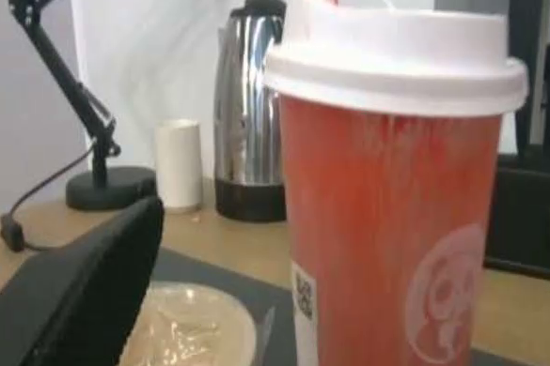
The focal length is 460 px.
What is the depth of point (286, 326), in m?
0.409
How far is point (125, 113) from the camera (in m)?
1.009
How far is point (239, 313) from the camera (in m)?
0.271
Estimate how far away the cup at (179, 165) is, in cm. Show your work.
True size ≈ 6.5 cm
Edges: (156, 167), (200, 164)
Size in pixels = √((200 − 156)² + (167 − 164)²) = 44 px
Distance = focal length × true size / size in pixels = 460 × 6.5 / 44 = 68.0 cm
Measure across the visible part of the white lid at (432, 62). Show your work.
True size ≈ 7.7 cm
Edges: (282, 39), (526, 78)
Size in pixels = √((526 − 282)² + (78 − 39)²) = 247 px
